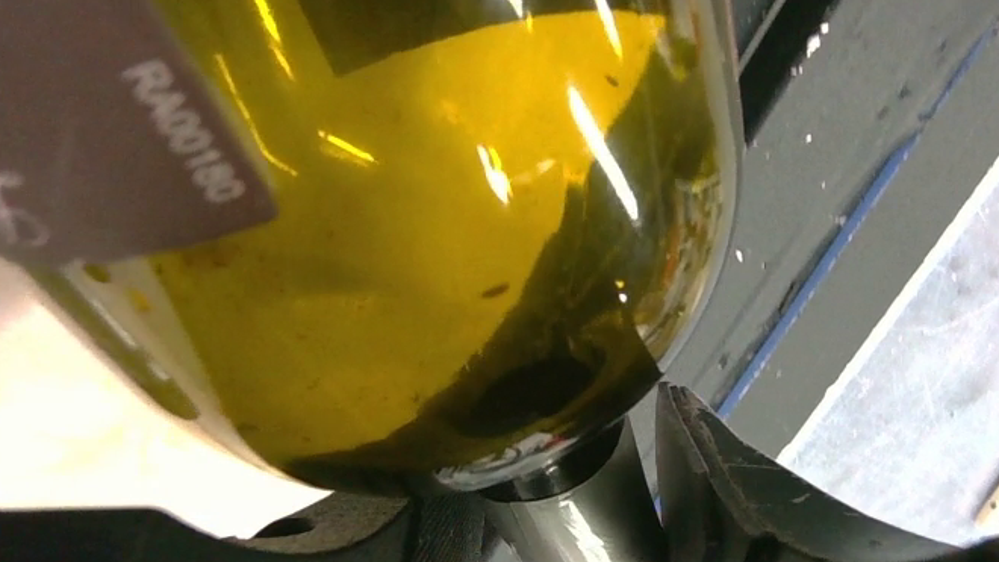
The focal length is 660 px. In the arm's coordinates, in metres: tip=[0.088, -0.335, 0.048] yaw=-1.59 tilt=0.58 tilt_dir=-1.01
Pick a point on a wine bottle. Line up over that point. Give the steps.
Wine bottle: at (474, 105)
Where the gripper would land: (516, 326)
Error right in the picture ≈ -0.034 m
Error up in the picture ≈ 0.079 m
Picture right, in the arm's axes = (cos(yaw), sin(yaw)) = (cos(-1.59), sin(-1.59)) = (-0.019, -1.000)
Picture up, in the arm's axes = (-sin(yaw), cos(yaw)) = (1.000, -0.019)
Move = error right · picture right + error up · picture up = -0.034 · (-0.019, -1.000) + 0.079 · (1.000, -0.019) = (0.080, 0.032) m
Goal = tip + move = (0.088, -0.335) + (0.080, 0.032) = (0.168, -0.303) m
Distance to move = √(0.080² + 0.032²) = 0.086 m
Lined up before the move (within 0.02 m)? 0.086 ≥ 0.02, so no
